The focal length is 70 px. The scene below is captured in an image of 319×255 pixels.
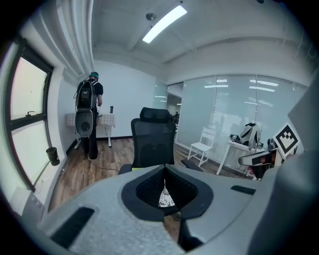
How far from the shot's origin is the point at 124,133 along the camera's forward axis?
2.436 m

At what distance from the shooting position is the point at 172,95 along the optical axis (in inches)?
126.83

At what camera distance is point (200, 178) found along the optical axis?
63 millimetres

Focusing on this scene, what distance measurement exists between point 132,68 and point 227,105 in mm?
3037

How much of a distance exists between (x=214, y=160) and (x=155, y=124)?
192.5cm

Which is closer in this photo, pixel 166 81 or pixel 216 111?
pixel 216 111

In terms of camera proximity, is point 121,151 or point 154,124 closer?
point 154,124

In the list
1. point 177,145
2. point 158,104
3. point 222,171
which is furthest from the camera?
point 158,104

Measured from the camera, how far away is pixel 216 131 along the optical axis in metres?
1.707

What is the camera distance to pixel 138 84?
235.1 centimetres

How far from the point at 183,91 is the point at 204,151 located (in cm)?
209.9

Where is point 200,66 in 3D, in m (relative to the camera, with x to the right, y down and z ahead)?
(1.252, -1.959, 1.879)

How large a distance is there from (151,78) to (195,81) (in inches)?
64.35

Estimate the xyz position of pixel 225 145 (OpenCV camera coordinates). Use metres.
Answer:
(1.579, 0.444, 1.497)

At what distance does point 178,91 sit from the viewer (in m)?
2.820

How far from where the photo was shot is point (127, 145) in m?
2.068

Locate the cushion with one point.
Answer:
(165,200)

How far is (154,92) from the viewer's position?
2.785 metres
